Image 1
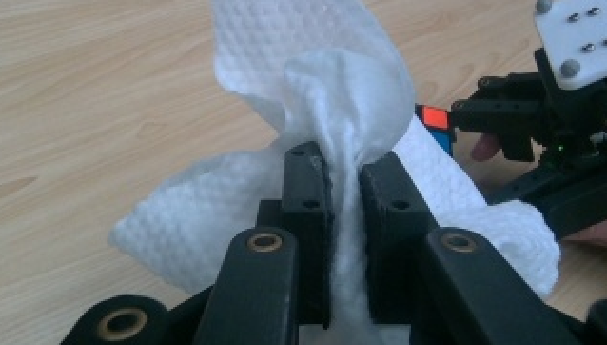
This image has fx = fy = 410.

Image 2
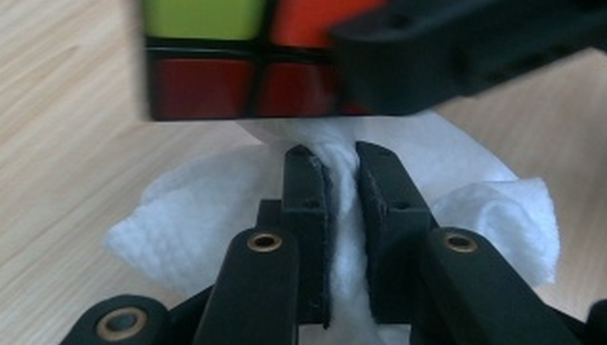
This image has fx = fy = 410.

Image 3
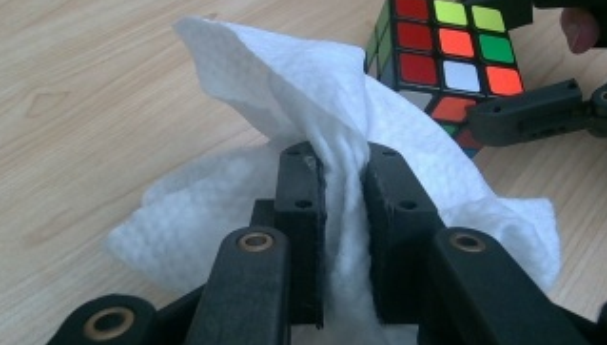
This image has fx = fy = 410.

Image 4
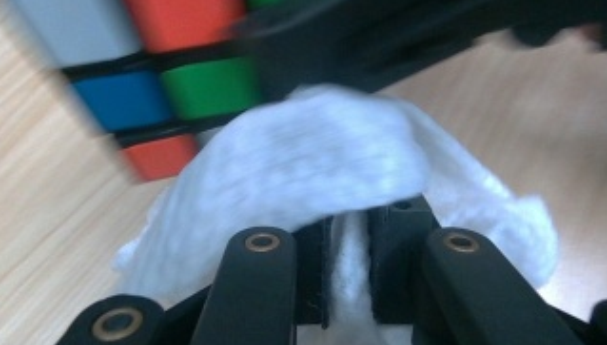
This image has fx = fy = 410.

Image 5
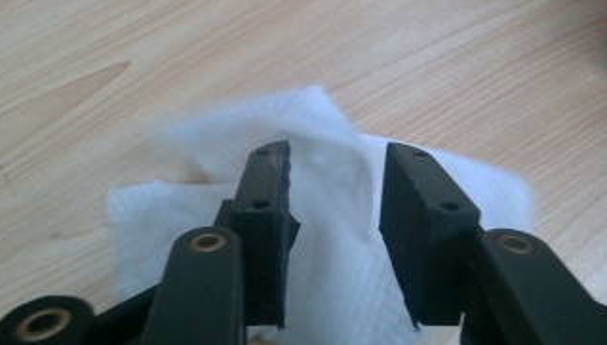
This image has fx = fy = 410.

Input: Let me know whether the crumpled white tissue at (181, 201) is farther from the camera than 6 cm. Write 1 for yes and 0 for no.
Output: 1
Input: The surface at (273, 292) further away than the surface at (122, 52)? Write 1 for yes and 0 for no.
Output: 0
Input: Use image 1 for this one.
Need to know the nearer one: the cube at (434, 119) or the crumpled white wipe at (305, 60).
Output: crumpled white wipe
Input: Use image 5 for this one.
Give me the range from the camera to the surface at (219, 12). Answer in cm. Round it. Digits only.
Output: 18
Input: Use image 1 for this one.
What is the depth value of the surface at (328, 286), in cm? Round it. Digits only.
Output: 8
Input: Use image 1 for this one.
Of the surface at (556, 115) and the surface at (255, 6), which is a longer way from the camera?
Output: surface at (556, 115)
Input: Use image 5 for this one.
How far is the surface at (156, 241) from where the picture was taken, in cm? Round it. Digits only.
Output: 15
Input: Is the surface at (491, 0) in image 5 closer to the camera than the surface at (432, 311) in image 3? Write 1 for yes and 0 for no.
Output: 0
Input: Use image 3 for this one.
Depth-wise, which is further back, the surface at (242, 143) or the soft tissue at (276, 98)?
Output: surface at (242, 143)
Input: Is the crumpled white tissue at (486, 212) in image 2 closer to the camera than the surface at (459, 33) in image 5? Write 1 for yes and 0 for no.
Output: 1
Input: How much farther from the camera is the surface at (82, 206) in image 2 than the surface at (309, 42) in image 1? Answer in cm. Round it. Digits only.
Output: 6
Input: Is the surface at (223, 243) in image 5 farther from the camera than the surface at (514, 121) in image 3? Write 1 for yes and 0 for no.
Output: 0
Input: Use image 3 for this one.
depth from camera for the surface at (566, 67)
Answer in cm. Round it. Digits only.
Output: 26
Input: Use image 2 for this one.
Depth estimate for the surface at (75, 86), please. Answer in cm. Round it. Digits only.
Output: 20
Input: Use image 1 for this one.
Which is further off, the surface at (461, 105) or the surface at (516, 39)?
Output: surface at (516, 39)
